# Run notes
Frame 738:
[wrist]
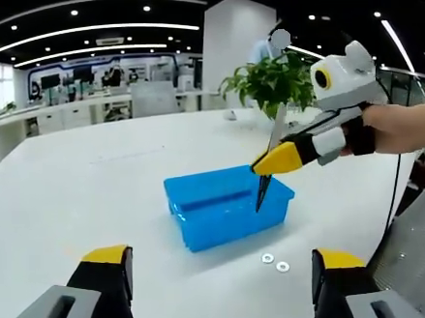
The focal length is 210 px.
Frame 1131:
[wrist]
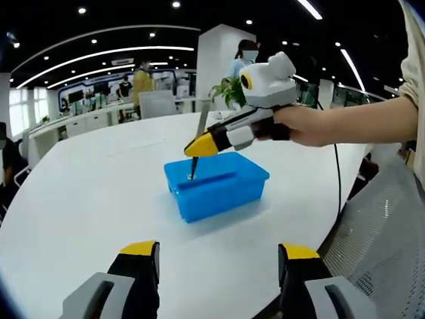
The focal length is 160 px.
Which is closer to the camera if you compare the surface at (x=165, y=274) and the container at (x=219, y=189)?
the surface at (x=165, y=274)

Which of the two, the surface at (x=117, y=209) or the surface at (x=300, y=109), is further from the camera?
Looks like the surface at (x=117, y=209).

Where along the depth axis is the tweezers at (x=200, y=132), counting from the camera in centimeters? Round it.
About 23 cm.

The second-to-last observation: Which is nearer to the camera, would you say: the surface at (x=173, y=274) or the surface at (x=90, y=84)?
the surface at (x=173, y=274)

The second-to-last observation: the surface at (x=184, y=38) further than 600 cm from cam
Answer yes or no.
No

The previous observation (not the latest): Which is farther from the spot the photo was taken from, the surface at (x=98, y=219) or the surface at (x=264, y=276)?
I think the surface at (x=98, y=219).

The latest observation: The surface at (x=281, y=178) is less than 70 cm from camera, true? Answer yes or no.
Yes

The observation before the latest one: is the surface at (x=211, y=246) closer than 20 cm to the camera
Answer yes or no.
No

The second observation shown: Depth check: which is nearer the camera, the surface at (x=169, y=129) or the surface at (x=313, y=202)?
Should be the surface at (x=313, y=202).

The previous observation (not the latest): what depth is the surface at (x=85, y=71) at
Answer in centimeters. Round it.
Looks like 402 cm.

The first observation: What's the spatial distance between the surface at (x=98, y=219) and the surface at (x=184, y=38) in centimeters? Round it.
I get 537 cm.

